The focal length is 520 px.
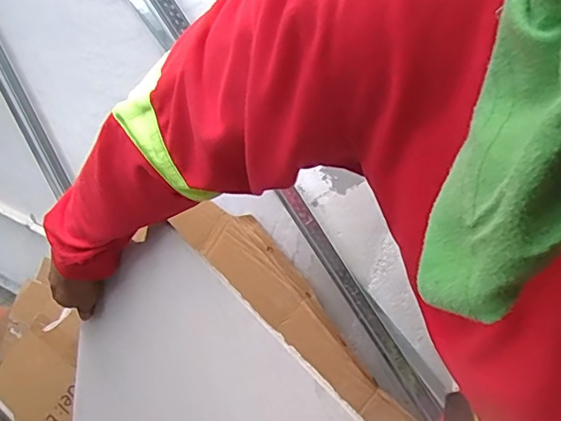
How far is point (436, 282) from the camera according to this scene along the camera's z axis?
0.175 meters

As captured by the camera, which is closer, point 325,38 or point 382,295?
point 325,38

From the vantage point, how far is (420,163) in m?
0.231

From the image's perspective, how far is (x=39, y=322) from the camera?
1125mm

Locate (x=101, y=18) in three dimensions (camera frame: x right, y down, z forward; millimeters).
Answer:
(-353, -379, 974)

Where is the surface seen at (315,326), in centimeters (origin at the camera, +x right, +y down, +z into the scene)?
(6.4, 21.6, 98.8)

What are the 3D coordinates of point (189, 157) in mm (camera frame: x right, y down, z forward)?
(-63, -36, 350)

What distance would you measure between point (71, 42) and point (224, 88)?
87.3 cm

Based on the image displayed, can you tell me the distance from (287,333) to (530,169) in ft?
2.974

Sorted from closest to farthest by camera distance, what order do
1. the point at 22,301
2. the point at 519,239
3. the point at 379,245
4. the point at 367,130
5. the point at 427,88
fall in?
the point at 519,239 → the point at 427,88 → the point at 367,130 → the point at 379,245 → the point at 22,301

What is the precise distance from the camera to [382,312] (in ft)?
3.238

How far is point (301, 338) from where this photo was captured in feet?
3.247

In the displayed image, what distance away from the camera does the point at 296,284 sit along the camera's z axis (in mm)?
1022

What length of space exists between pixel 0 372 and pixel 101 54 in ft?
2.435

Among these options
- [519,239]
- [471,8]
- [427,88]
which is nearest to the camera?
[519,239]

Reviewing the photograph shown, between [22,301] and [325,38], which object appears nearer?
[325,38]

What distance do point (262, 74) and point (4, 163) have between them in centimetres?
122.2

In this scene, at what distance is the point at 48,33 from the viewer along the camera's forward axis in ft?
3.317

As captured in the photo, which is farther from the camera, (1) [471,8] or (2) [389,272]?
(2) [389,272]

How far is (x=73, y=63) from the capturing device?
1051 mm

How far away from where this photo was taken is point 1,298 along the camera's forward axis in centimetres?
152.0

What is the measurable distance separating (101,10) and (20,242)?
30.75 inches

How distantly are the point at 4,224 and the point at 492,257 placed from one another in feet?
5.017
